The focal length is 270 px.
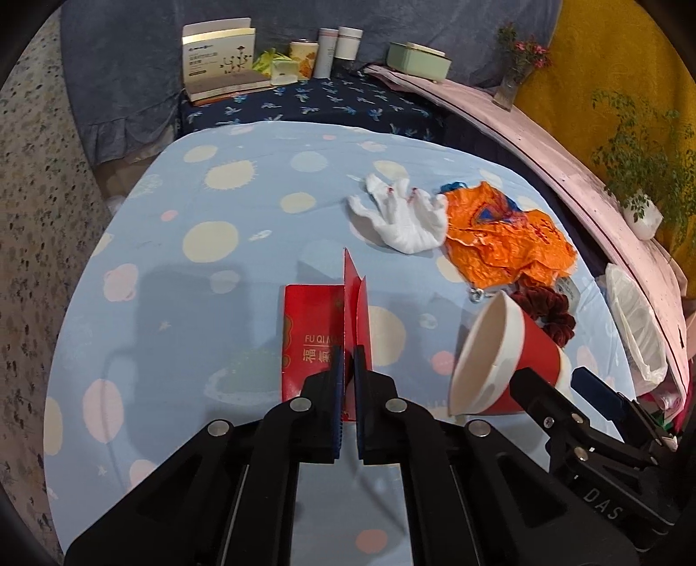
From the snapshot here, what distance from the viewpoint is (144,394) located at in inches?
5.11

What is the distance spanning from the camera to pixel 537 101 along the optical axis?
79.3 cm

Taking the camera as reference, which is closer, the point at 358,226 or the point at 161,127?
the point at 358,226

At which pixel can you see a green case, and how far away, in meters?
(418,61), 0.630 meters

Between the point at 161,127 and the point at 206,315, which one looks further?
the point at 161,127

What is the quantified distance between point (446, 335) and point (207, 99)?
67.7 cm

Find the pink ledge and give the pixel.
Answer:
(566, 170)

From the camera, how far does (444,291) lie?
220 mm

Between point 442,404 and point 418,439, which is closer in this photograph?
point 418,439

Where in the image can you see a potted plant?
(640, 174)

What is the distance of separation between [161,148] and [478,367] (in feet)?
2.963

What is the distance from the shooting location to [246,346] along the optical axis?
0.545 feet

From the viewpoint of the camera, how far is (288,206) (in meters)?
0.249

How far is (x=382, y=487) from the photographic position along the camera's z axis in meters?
0.127

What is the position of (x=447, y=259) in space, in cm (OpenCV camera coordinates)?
(9.5, -2.2, 24.3)

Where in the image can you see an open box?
[220, 61]

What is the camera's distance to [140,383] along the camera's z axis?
0.437 feet

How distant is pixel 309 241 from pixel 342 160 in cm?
14.6

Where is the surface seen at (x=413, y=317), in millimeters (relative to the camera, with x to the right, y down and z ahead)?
(50, 26, 201)

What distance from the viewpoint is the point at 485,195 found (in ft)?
0.873

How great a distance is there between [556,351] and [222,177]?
0.363 meters
